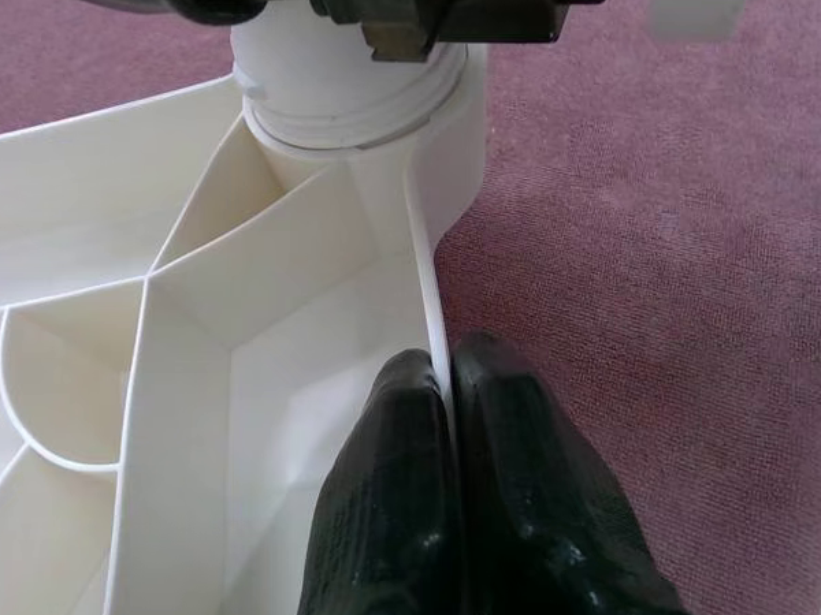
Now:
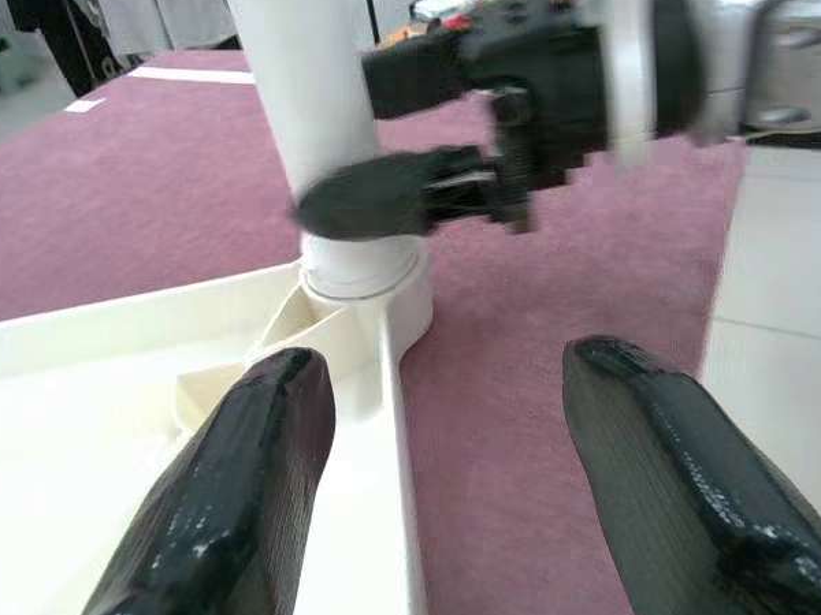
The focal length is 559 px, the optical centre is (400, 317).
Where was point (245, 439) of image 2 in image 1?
on the gripper
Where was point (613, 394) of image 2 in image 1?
on the gripper
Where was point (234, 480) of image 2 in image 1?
on the gripper
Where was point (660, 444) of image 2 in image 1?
on the gripper
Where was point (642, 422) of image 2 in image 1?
on the gripper
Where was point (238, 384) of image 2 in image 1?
on the gripper
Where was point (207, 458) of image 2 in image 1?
on the gripper
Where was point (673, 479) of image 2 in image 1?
on the gripper
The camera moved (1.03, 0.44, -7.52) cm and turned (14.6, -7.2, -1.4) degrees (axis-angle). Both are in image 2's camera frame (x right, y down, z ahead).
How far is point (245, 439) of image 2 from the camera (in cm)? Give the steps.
Match in image 1: it moves with the camera, so can't triangulate
Depth by eye: about 6.6 cm
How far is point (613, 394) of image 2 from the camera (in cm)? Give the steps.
Match in image 1: it moves with the camera, so can't triangulate
Depth by eye: about 7.8 cm
